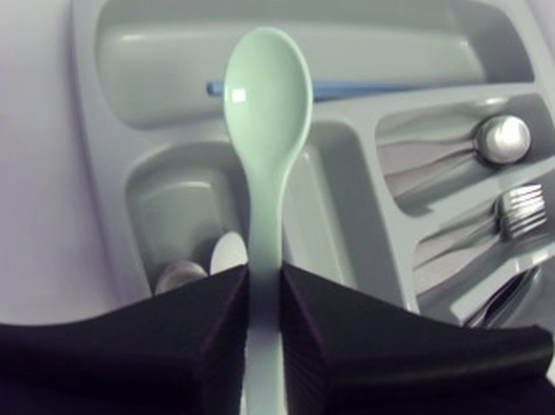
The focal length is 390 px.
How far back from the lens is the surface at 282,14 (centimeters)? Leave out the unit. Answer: 21.0
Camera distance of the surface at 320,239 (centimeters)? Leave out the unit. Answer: 19.8
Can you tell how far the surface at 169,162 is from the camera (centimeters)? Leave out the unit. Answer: 15.7
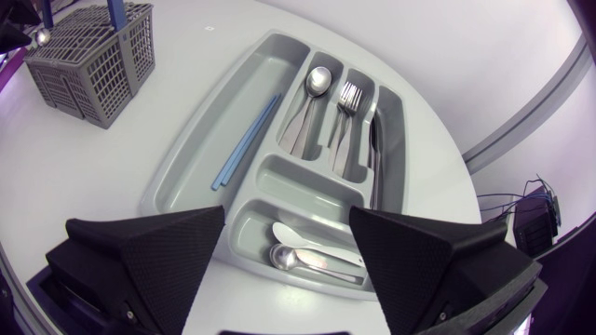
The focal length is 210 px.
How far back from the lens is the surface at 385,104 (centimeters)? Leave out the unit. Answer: 37.6
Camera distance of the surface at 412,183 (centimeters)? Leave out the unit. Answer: 33.3
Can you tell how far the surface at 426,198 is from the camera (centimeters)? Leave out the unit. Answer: 32.8
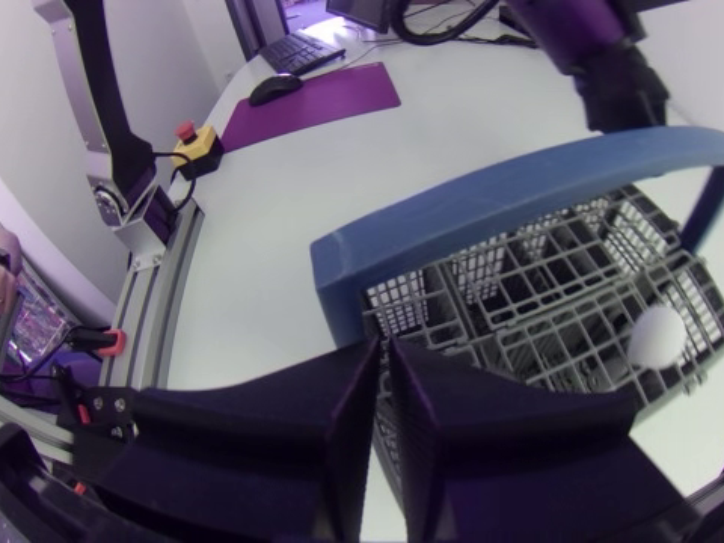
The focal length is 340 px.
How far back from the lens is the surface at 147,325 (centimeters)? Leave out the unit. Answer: 31.4
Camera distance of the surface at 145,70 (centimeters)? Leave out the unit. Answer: 140.5
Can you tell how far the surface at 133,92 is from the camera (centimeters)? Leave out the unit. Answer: 133.1
